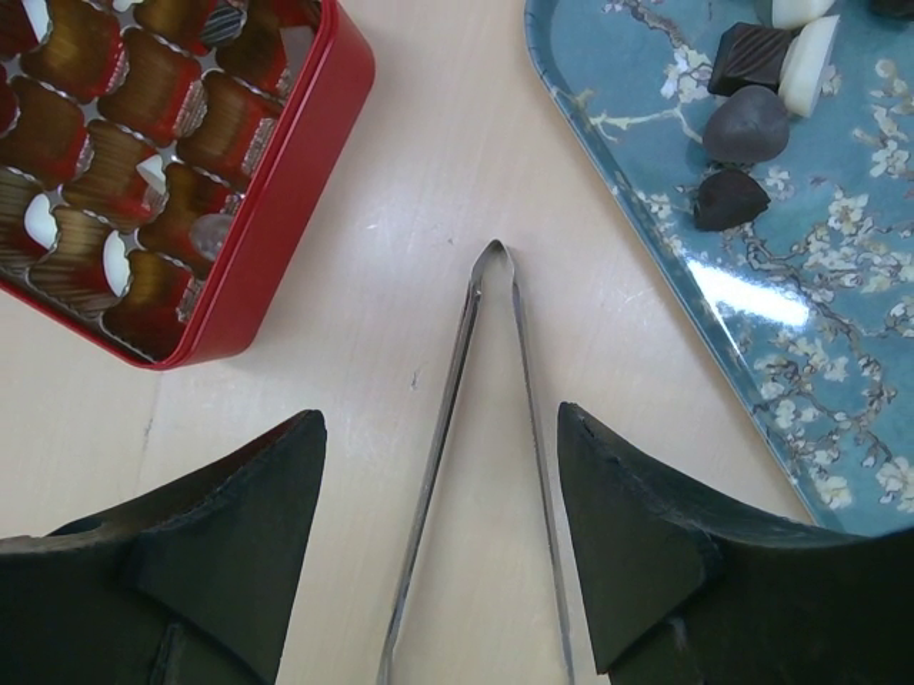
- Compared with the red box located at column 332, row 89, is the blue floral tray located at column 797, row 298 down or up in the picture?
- down
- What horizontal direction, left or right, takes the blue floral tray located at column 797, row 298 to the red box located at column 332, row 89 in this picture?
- left
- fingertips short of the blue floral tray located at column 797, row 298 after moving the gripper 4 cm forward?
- yes
